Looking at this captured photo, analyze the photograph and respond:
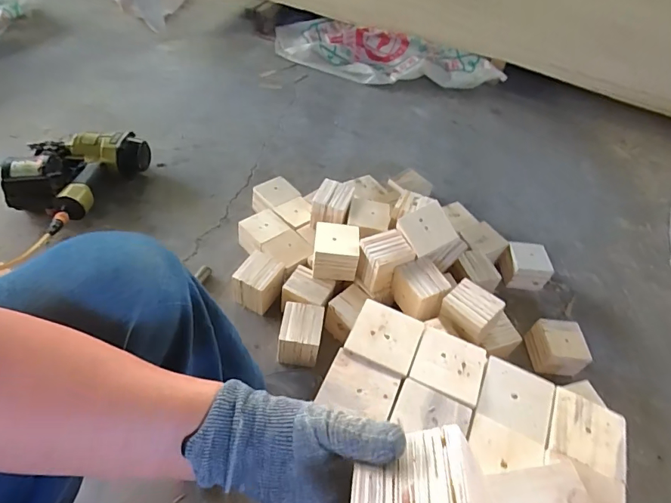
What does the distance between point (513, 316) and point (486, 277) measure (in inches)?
5.89

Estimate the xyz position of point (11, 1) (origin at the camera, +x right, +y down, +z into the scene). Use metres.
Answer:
(-1.292, -0.997, 1.750)

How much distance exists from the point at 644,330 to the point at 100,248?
123.3 cm

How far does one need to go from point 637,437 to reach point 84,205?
50.49 inches

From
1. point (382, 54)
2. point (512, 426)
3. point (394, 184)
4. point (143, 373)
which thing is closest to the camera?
point (143, 373)

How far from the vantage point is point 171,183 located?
1.205m

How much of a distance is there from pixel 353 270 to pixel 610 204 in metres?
1.056

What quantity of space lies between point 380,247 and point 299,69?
4.093ft

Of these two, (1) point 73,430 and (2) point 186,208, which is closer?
(1) point 73,430

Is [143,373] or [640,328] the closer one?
[143,373]

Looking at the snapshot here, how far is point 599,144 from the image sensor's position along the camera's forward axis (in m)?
1.790

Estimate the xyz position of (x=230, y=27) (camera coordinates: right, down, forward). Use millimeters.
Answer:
(-478, -1024, 2004)

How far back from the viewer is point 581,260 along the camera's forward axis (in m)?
1.230

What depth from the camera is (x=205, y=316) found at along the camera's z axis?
0.488 meters

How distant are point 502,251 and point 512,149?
0.786m

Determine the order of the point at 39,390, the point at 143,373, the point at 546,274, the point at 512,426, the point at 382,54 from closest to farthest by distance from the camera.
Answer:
the point at 39,390
the point at 143,373
the point at 512,426
the point at 546,274
the point at 382,54

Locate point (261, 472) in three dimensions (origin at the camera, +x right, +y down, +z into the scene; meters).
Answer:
(-0.054, 0.159, 0.316)

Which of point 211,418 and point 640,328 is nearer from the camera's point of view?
point 211,418

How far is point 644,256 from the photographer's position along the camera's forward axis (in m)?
1.278

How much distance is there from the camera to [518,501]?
0.473m

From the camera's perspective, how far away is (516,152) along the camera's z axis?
1.730 m

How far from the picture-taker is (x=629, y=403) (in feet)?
3.118

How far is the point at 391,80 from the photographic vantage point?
195.1cm
